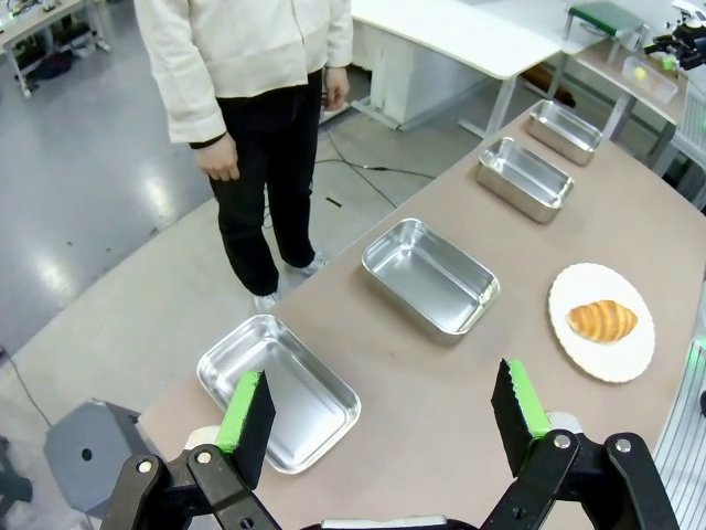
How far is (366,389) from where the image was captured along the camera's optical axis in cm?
50.8

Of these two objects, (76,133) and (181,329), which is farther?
(76,133)

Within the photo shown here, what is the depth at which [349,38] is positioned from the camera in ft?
2.801

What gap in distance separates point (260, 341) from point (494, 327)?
1.110 feet

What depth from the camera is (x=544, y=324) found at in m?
0.577

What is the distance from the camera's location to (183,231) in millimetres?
1784

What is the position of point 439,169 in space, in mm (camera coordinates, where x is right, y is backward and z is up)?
(472, -2101, 552)

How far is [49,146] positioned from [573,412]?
3.199m

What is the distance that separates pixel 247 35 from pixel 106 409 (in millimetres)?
942

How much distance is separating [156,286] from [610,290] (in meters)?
1.659

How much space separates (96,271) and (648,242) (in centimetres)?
207.5

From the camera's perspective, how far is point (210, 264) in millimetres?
1686

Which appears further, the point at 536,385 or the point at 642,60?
the point at 642,60

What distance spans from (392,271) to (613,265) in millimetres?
441

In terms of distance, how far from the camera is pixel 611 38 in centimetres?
145.6

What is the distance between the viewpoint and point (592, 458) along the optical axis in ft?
0.278

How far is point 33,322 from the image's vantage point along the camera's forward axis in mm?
1452

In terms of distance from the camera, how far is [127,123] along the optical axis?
7.480 feet

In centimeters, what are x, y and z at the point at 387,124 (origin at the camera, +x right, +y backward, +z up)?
(21.1, -231.3, 88.8)

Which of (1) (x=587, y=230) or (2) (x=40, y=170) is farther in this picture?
(2) (x=40, y=170)

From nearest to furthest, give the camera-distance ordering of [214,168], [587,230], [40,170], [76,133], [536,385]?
[536,385]
[587,230]
[214,168]
[40,170]
[76,133]

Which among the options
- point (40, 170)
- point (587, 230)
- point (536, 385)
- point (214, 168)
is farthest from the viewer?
point (40, 170)

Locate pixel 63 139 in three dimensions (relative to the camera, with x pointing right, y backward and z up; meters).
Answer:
(-2.059, -2.212, 0.933)
